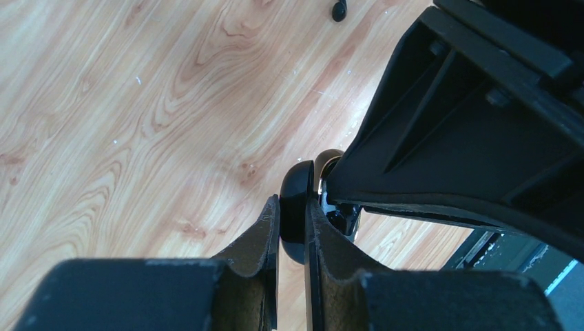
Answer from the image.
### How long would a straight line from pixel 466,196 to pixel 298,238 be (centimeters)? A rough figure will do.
8cm.

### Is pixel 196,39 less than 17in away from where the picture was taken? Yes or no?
Yes.

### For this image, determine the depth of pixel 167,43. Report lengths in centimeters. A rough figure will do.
28cm.

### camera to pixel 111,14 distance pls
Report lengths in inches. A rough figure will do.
10in.

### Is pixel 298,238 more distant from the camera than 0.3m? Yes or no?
No.

